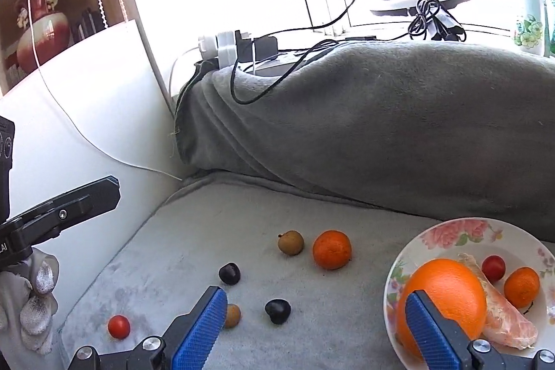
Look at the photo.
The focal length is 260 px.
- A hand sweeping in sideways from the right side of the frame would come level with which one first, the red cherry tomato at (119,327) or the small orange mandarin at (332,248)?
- the small orange mandarin
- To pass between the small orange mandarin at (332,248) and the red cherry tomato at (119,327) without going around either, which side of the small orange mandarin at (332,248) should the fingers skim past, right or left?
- left
